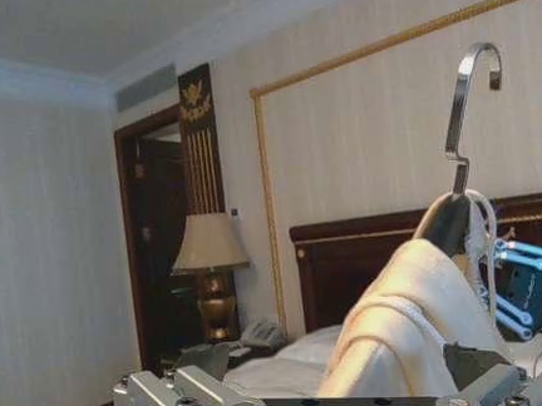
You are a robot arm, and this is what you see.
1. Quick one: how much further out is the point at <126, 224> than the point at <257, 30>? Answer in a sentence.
Compared with the point at <257, 30>, the point at <126, 224> is farther from the lens by 102 cm.
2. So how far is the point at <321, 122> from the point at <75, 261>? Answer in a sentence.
The 3D distance between the point at <321, 122> and the point at <75, 261> comes to 212 cm.
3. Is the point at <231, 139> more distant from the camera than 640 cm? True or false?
false
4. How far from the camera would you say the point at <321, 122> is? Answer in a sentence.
Along the camera's viewing axis, the point at <321, 122> is 257 cm out.
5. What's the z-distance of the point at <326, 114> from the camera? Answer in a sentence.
The z-distance from the camera to the point at <326, 114> is 255 cm.
